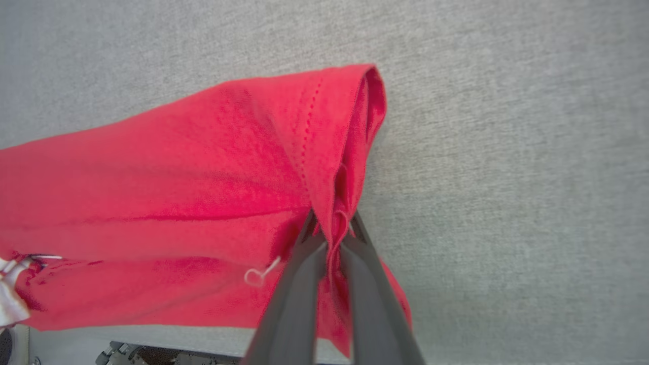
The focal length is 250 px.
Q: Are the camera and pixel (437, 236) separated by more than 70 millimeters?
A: Yes.
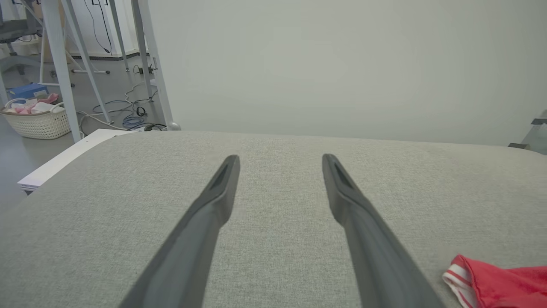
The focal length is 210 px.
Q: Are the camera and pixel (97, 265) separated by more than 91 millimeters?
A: Yes.
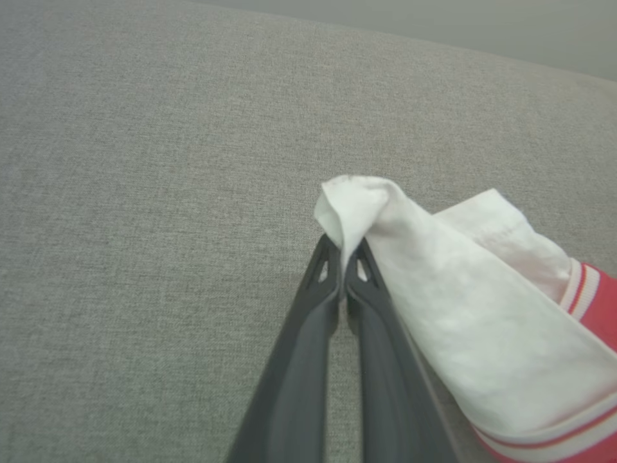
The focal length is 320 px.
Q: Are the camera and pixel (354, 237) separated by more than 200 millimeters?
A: No.
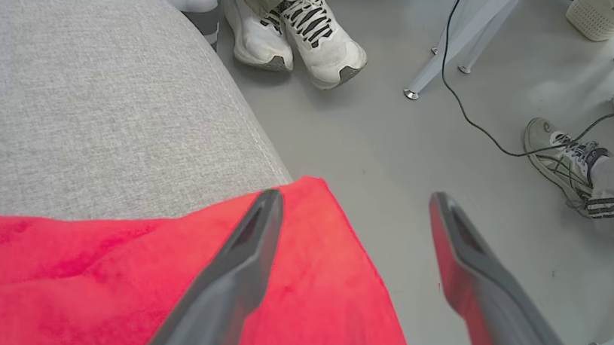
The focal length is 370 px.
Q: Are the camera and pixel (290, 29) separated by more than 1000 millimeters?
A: No.
